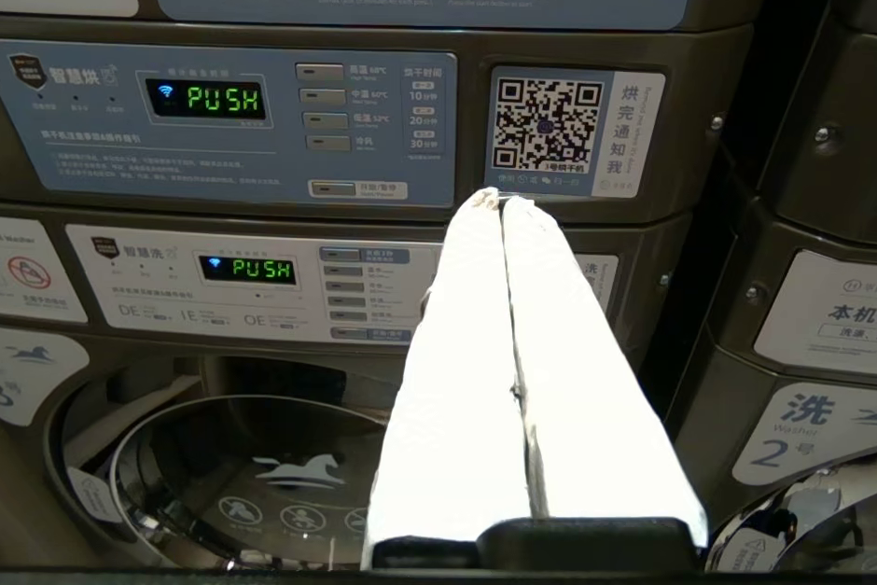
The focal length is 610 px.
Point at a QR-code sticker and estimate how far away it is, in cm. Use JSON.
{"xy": [549, 107], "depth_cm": 36.4}
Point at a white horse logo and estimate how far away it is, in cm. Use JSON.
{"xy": [300, 476], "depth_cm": 65.8}
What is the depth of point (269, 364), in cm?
53.6
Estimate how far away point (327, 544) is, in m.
0.740
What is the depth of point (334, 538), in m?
0.732
